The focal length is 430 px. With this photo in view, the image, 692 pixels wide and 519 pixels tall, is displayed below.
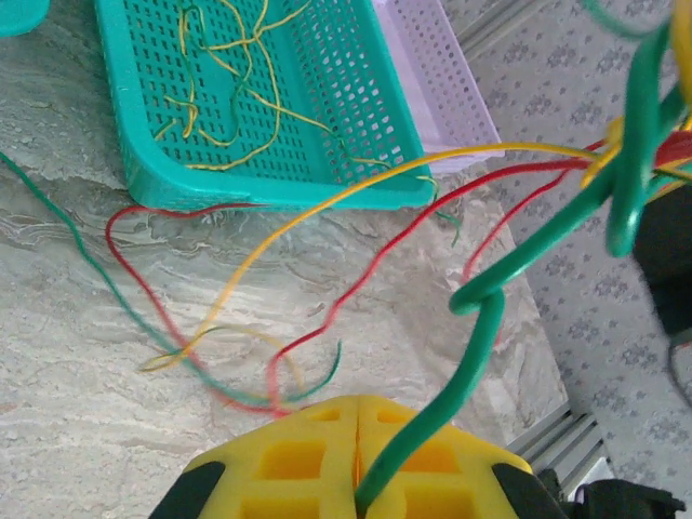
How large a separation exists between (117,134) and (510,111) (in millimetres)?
716

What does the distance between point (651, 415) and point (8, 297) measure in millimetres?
812

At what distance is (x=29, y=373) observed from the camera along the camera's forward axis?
0.229m

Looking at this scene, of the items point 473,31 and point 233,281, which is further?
point 473,31

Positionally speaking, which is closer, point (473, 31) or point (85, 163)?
point (85, 163)

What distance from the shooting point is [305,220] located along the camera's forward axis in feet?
1.342

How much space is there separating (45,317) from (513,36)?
0.870 metres

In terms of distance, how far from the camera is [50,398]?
231 mm

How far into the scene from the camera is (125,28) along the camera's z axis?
8.65 inches

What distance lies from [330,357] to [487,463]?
1.046 ft

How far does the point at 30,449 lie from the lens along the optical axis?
0.219 m

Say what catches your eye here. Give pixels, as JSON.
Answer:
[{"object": "hair-fine green wire", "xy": [489, 324]}]

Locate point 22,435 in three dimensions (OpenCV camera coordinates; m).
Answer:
(-0.172, 0.091, 0.219)

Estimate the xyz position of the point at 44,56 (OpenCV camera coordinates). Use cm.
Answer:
(-21.3, -14.2, 29.2)

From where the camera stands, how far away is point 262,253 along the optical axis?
0.361 meters

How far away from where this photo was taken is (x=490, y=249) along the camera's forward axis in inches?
25.97

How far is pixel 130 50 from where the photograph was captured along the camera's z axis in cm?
21.7

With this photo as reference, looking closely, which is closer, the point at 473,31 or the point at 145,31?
the point at 145,31
